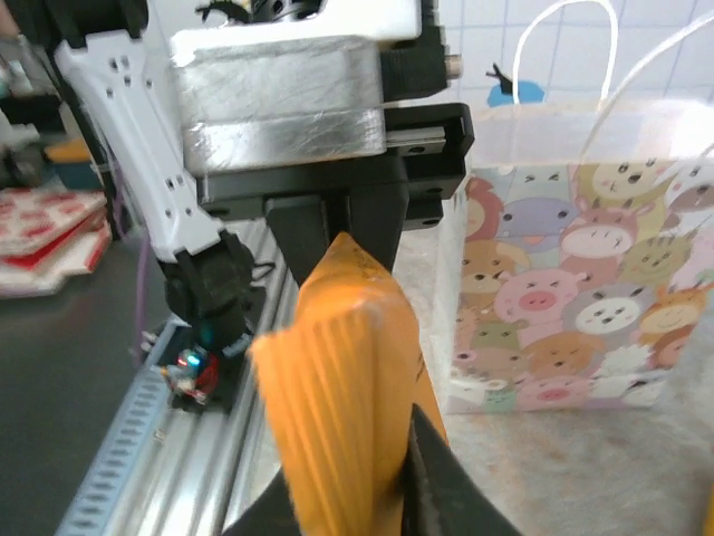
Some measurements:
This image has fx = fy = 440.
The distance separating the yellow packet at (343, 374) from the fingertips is 3.8 centimetres.
